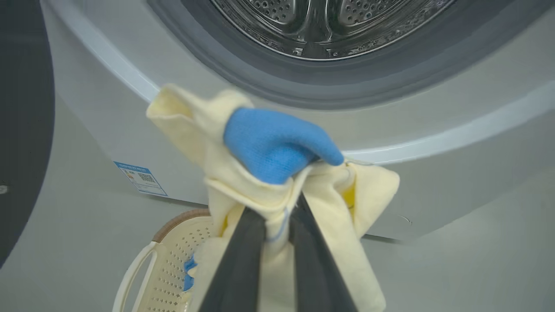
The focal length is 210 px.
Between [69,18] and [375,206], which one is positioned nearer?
[375,206]

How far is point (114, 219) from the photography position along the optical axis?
42.8cm

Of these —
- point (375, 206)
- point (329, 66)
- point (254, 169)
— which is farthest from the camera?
point (329, 66)

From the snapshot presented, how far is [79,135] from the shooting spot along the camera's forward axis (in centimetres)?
56.1

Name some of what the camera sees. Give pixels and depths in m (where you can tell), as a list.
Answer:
- cloth (277, 147): 0.084 m
- dark washing machine door (22, 130)
- blue label sticker (141, 178): 0.385 m

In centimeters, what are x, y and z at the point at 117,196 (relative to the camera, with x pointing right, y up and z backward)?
(-35.0, -10.1, -46.0)

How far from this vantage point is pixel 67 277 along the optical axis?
1.169ft

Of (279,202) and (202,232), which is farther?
(202,232)

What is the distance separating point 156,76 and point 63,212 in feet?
1.419

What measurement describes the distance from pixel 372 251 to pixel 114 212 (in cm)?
54.2

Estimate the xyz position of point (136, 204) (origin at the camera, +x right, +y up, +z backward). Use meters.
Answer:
(-0.301, -0.115, -0.452)

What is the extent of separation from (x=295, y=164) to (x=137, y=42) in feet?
0.684

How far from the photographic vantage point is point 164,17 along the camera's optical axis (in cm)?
17.4

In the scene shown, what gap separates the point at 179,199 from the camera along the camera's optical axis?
43.3cm

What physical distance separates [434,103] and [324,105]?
0.104m

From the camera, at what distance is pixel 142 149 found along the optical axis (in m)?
0.310

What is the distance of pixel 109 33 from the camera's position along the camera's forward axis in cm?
19.3

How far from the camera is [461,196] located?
277mm
